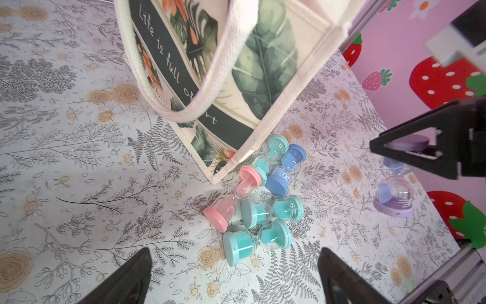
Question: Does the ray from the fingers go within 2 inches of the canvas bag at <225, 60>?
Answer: No

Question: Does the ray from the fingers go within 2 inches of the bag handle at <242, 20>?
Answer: No

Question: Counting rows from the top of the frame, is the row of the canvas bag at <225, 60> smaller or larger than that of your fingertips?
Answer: The row number is smaller for the canvas bag at <225, 60>.

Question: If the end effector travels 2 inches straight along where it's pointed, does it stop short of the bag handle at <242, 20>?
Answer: Yes

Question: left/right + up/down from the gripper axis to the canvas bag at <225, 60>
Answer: You'd move 0.9 centimetres to the left and 9.1 centimetres up.

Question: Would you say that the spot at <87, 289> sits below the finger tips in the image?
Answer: Yes.

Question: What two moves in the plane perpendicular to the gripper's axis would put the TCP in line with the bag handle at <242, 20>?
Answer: Aligning the claw with the bag handle at <242, 20> in the end effector's frame takes 0.3 centimetres to the right and 11.1 centimetres up.

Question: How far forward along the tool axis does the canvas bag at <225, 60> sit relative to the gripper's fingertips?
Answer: Roughly 7.8 centimetres ahead of the tips.

